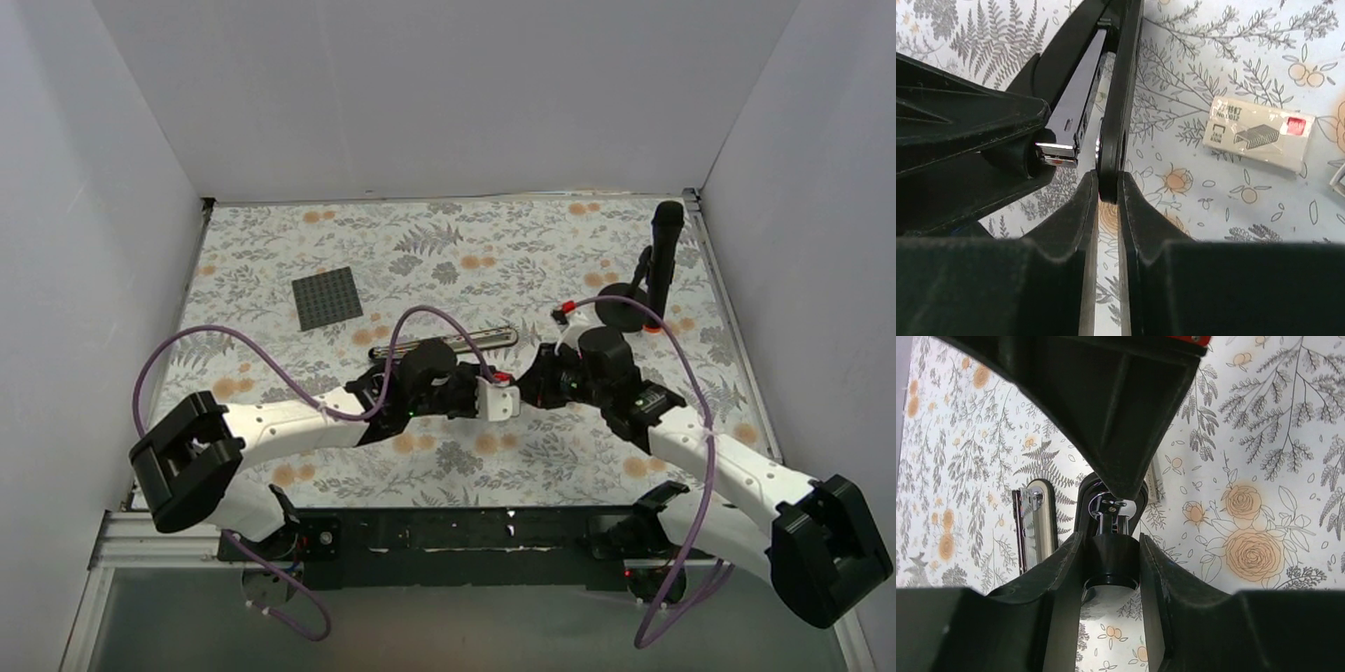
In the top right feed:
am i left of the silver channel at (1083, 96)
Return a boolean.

False

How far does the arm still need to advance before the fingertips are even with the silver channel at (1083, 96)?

About 40 mm along the axis.

